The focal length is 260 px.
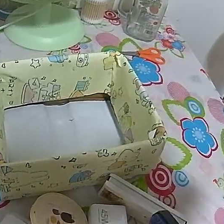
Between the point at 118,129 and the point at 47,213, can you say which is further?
the point at 118,129

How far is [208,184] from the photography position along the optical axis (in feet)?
1.318

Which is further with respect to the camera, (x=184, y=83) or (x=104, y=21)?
(x=104, y=21)

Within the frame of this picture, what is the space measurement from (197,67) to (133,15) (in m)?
0.189

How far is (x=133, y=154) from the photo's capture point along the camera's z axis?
29.1 cm

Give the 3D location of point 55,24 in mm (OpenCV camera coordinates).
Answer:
(-111, -187, 521)

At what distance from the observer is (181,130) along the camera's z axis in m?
0.457

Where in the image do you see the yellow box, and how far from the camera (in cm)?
[125, 153], 28.3 cm

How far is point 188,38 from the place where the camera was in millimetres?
851

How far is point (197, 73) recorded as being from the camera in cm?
58.1

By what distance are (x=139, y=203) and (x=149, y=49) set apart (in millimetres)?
380

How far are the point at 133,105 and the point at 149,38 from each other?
293mm

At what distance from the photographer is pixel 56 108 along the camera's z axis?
15.75 inches

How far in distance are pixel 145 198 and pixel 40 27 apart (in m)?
0.385

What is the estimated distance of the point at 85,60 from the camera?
360 millimetres

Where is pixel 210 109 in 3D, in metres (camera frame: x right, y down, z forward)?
(0.206, -0.008, 0.516)

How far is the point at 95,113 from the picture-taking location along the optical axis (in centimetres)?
41.7

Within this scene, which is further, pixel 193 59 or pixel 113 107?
pixel 193 59
